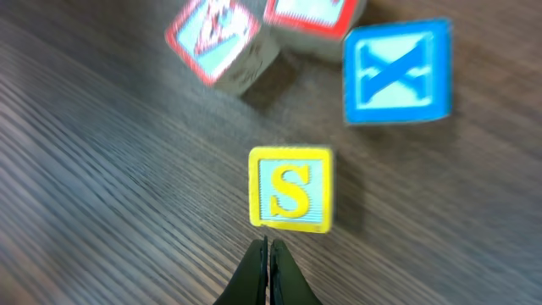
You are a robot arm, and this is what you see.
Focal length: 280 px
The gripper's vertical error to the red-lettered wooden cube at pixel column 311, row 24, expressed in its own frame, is 2.8 inches up.
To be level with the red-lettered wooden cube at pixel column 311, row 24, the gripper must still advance 1.2 inches.
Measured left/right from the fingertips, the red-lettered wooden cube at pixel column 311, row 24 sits 0.6 inches to the right.
